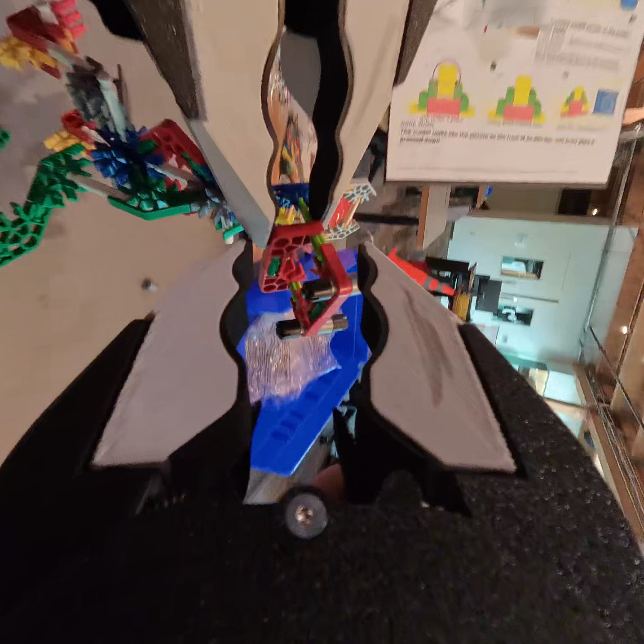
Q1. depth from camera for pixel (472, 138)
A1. 0.337 meters, roughly.

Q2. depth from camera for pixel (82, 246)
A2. 0.257 meters, roughly.

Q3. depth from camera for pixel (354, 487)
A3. 0.974 meters, roughly.

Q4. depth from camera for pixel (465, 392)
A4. 0.079 meters, roughly.

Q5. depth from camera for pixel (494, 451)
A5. 0.068 meters, roughly.

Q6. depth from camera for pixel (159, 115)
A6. 0.286 meters, roughly.

